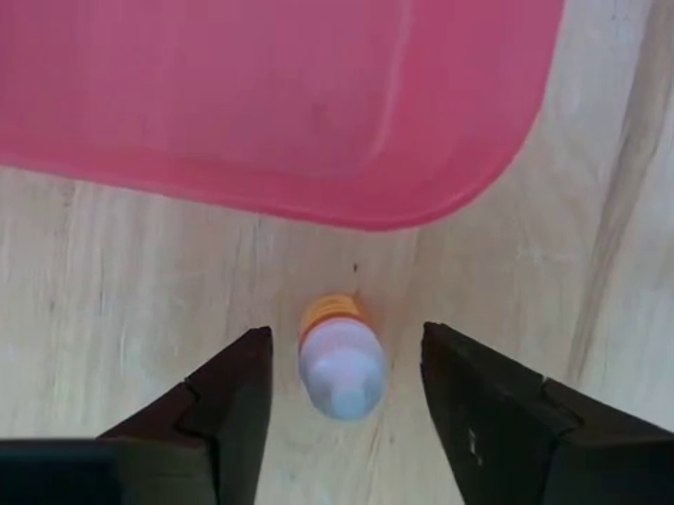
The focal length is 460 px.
The spot at pixel [459, 270] is at a depth of 13 centimetres.
The spot at pixel [646, 192] is at a depth of 13 centimetres.
The spot at pixel [176, 230] is at a depth of 12 centimetres.
The spot at pixel [82, 138] is at a depth of 12 centimetres.
The spot at pixel [377, 41] is at a depth of 12 centimetres.
The spot at pixel [14, 386] is at a depth of 12 centimetres.
